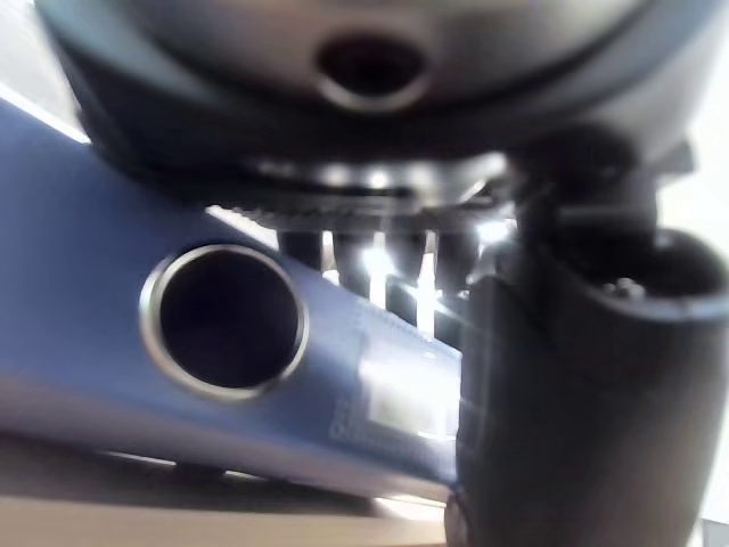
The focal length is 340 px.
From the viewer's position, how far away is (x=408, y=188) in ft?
0.190

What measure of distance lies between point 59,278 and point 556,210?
74 mm

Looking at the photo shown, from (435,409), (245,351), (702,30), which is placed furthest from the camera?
(435,409)

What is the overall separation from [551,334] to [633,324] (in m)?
0.010

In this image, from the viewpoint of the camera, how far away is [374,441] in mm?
74

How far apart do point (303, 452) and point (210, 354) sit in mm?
27

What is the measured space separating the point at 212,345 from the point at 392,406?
1.61 inches

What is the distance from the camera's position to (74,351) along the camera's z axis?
4.7 cm

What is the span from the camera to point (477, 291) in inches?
2.39

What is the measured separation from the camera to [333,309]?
75mm

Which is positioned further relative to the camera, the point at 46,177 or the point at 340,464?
the point at 340,464

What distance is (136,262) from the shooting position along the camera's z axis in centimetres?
5.4

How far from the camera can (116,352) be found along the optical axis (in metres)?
0.050

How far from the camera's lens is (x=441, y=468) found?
82 mm

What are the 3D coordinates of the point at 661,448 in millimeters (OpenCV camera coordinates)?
(41, 22, 49)

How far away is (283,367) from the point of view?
0.213ft

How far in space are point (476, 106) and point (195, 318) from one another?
0.056 m

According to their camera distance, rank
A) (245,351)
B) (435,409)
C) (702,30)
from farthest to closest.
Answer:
(435,409) > (245,351) > (702,30)

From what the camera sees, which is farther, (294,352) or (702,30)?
(294,352)

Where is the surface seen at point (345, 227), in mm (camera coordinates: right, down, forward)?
(-7, -14, 70)

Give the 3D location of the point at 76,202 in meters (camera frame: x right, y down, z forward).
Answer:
(-0.046, -0.014, 0.051)
